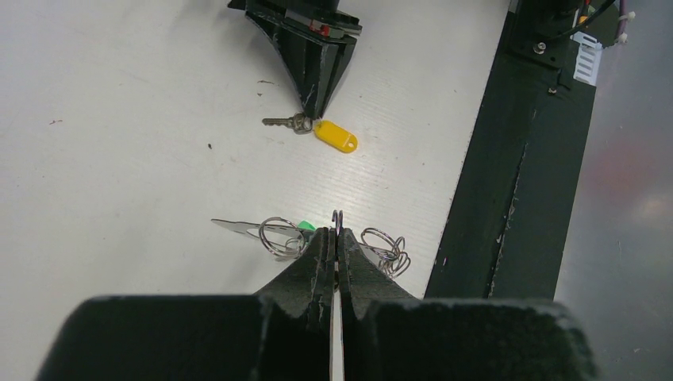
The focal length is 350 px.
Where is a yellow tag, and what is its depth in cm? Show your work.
Pixel: (330, 132)
Endpoints: (316, 125), (356, 148)
Span in the image = √((356 − 316)² + (148 − 125)²) = 46 px
True span ≈ 4.9 cm
Distance = focal length × true span ÷ span in the image = 350 × 4.9 ÷ 46 = 37.3 cm
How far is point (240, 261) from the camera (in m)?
0.33
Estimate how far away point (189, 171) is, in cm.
34.8
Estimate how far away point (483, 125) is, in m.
0.39
